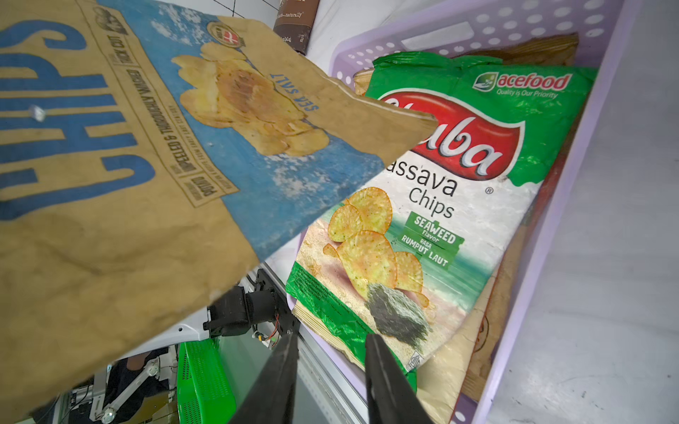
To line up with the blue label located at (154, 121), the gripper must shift left.
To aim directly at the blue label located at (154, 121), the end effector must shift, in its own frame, up.
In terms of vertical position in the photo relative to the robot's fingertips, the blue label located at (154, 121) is further up.
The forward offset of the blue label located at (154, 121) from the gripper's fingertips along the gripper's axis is 1.8 in.
